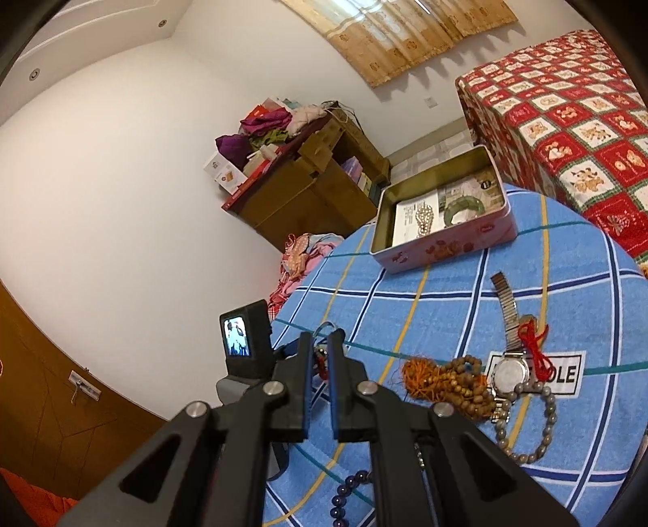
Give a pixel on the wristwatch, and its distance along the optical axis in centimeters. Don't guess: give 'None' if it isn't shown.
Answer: (508, 371), 14.9 cm
